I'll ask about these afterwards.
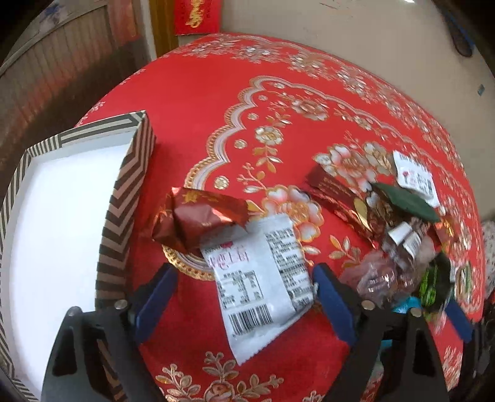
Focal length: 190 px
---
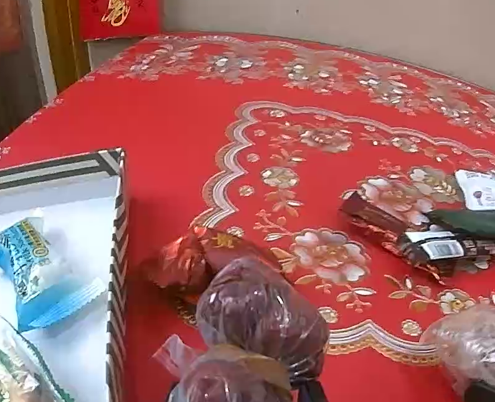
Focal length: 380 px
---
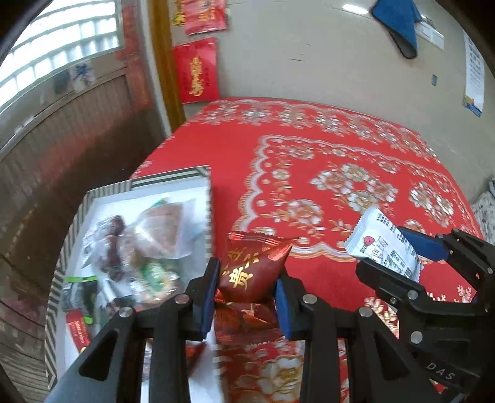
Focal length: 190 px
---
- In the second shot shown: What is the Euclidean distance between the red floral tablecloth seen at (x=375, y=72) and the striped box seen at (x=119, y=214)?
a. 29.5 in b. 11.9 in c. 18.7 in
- c
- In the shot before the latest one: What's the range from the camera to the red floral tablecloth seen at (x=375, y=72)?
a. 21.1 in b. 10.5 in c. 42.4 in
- a
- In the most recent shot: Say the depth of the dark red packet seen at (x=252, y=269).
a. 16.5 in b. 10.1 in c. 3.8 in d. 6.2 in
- c
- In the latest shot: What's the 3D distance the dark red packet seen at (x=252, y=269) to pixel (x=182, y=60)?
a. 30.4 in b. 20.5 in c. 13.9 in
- a
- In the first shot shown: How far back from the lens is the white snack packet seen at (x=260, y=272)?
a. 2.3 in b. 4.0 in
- b
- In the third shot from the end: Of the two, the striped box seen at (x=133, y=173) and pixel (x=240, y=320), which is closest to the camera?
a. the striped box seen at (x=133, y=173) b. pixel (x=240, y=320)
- b
